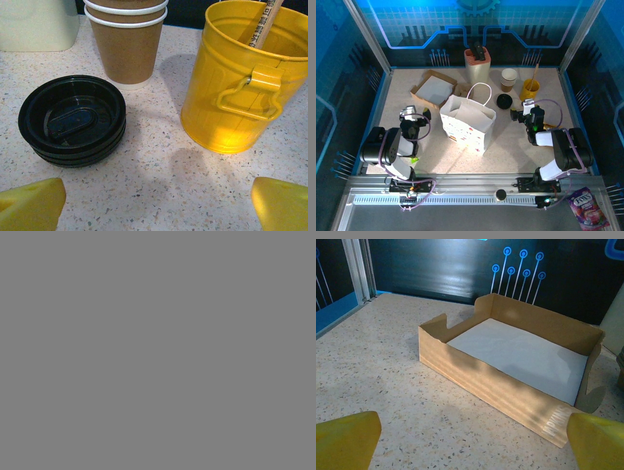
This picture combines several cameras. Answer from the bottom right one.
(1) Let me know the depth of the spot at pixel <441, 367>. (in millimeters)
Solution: Around 241 mm.
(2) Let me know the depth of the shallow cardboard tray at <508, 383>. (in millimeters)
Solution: Around 186 mm.
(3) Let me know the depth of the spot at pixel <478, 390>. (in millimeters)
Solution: Around 220 mm.
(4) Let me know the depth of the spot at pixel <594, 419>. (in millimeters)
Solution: Around 80 mm.
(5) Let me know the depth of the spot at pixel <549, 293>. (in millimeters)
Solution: Around 461 mm.
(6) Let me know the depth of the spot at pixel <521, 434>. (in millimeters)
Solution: Around 196 mm.
